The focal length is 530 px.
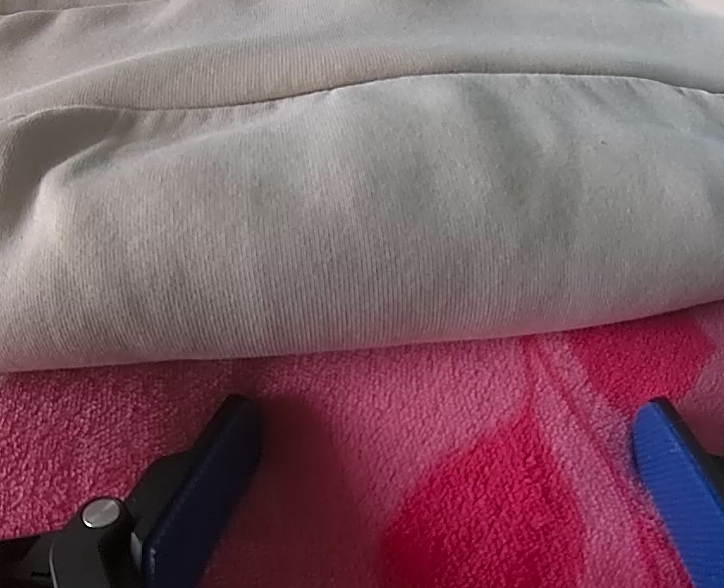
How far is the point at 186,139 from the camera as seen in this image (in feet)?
0.363

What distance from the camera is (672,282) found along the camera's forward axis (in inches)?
4.33

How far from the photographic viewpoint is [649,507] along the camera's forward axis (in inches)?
3.85

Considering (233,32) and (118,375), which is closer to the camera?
(118,375)

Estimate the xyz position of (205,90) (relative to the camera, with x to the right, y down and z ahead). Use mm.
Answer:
(-41, -50, 123)

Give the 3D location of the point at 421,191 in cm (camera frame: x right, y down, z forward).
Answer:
(1.1, -2.0, 10.0)

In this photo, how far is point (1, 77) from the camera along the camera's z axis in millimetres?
137

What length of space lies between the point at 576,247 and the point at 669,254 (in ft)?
0.088

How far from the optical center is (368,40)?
0.137 metres

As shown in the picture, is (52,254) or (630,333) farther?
(630,333)

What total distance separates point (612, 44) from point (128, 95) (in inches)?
6.26

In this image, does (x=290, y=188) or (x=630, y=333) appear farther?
(x=630, y=333)

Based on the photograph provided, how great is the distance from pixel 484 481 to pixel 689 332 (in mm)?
73

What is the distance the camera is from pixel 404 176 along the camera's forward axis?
10.1 centimetres

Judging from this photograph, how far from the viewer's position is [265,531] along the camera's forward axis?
98mm

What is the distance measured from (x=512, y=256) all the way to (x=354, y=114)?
4.5 centimetres

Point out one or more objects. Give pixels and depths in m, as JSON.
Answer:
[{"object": "pink blanket", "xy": [442, 553], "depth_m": 0.096}]

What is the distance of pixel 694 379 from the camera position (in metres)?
0.116
